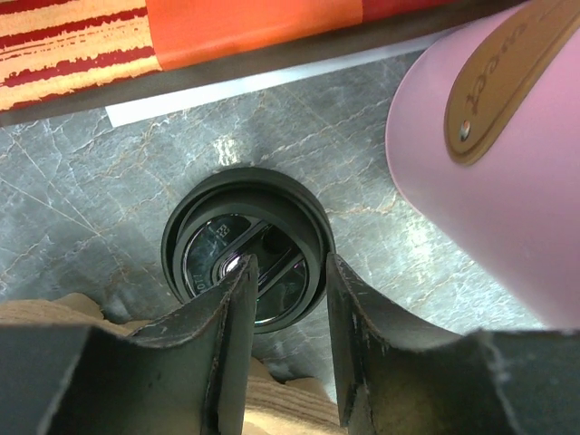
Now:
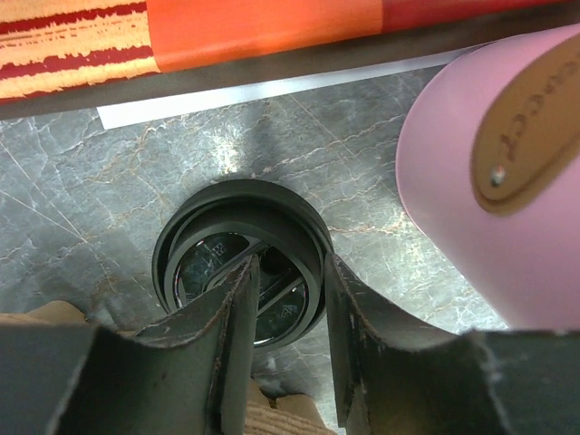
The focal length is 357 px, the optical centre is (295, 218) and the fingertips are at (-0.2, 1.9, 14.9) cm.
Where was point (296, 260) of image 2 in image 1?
[295, 237]
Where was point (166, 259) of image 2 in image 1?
[174, 246]
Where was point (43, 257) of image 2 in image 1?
[60, 252]
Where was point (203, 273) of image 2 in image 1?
[209, 255]
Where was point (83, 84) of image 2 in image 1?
[92, 85]
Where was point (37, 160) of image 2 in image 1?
[52, 160]
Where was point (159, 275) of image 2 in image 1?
[168, 261]
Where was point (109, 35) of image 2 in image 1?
[114, 39]
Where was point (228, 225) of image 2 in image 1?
[230, 207]
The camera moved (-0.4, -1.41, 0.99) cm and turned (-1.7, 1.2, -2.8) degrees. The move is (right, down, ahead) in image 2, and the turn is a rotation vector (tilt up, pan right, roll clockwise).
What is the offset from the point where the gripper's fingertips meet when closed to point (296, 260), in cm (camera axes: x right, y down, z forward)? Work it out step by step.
In image 1: (295, 237)
Lens distortion: small
Without the rotation = (295, 237) rotated by (1.7, -1.2, 2.8) degrees = (287, 226)
Shift in y = 226 - 260 = -34 px
Pixels from centre = 226 - 218 = 8 px
Depth = (focal length × move down - pixels from centre × move ahead) / shift = (357 × (-1.41) - 8 × 0.99) / (-34) = (-503.37 - 7.92) / (-34) = -511.29 / (-34) = 15.0 cm
Right of the camera = (x - centre x) × depth / focal length = (296 - 295) × 15.0 / 357 = 0.0 cm
Down from the camera = (y - centre y) × depth / focal length = (260 - 218) × 15.0 / 357 = 1.8 cm
Offset = (right, down, depth) - fingertips = (0.0, 1.8, 15.0) - (-0.2, 1.9, 14.9) = (0.2, -0.1, 0.1) cm
Would the fingertips close on that exact spot? yes
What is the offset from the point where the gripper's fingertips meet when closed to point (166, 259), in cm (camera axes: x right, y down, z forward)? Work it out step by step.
In image 1: (174, 246)
Lens distortion: small
Without the rotation = (174, 246) rotated by (1.7, -1.2, 2.8) degrees = (165, 229)
Shift in y = 229 - 259 = -30 px
Pixels from centre = 229 - 218 = 11 px
Depth = (focal length × move down - pixels from centre × move ahead) / shift = (357 × (-1.41) - 11 × 0.99) / (-30) = (-503.37 - 10.89) / (-30) = -514.26 / (-30) = 17.1 cm
Right of the camera = (x - centre x) × depth / focal length = (166 - 295) × 17.1 / 357 = -6.2 cm
Down from the camera = (y - centre y) × depth / focal length = (259 - 218) × 17.1 / 357 = 2.0 cm
Offset = (right, down, depth) - fingertips = (-6.2, 2.0, 17.1) - (-0.2, 1.9, 14.9) = (-6.0, 0.1, 2.2) cm
Would the fingertips close on that exact spot? no
